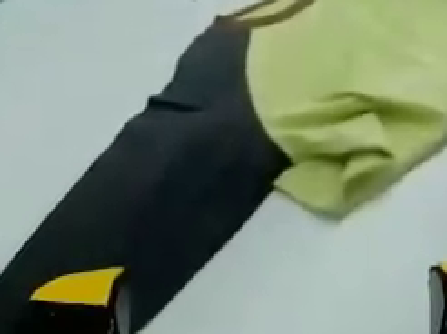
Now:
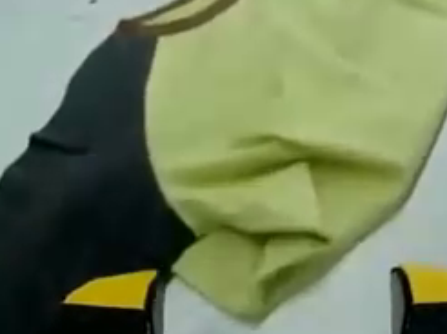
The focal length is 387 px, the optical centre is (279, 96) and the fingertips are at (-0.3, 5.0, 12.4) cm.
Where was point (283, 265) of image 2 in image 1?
[361, 170]
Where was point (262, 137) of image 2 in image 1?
[342, 93]
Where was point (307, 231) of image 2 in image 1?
[378, 148]
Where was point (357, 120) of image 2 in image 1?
[412, 84]
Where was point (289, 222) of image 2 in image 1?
[364, 142]
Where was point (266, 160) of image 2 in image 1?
[345, 110]
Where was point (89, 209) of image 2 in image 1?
[207, 146]
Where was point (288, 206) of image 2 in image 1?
[362, 133]
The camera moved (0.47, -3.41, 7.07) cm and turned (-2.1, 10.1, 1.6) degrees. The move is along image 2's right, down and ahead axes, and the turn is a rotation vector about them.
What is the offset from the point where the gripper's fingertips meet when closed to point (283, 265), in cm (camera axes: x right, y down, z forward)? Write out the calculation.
Same point in image 1: (361, 170)
Lens distortion: too large to triangulate
Depth by eye ≈ 15.2 cm
Right of the camera ≈ 0.2 cm
Down from the camera ≈ 7.1 cm
Offset = (right, down, depth) - fingertips = (0.2, 7.1, 15.2) - (-0.3, 5.0, 12.4) = (0.5, 2.1, 2.8) cm
Between the fingers? no
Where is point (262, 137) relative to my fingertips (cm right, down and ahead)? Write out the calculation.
Same point in image 1: (342, 93)
Lens distortion: small
Without the rotation = (342, 93) rotated by (2.1, -10.1, -1.6) degrees = (273, 78)
Shift in y = 78 - 137 = -59 px
Pixels from centre = 78 - 96 = -18 px
Depth = (focal length * move down - pixels from centre * move ahead) / shift = (387 * (-3.41) - (-18) * 7.07) / (-59) = (-1319.67 - (-127.26)) / (-59) = -1192.41 / (-59) = 20.2 cm
Right of the camera = (x - centre x) * depth / focal length = (262 - 279) * 20.2 / 387 = -0.9 cm
Down from the camera = (y - centre y) * depth / focal length = (137 - 96) * 20.2 / 387 = 2.1 cm
Offset = (right, down, depth) - fingertips = (-0.9, 2.1, 20.2) - (-0.3, 5.0, 12.4) = (-0.6, -2.9, 7.8) cm
Between the fingers? no
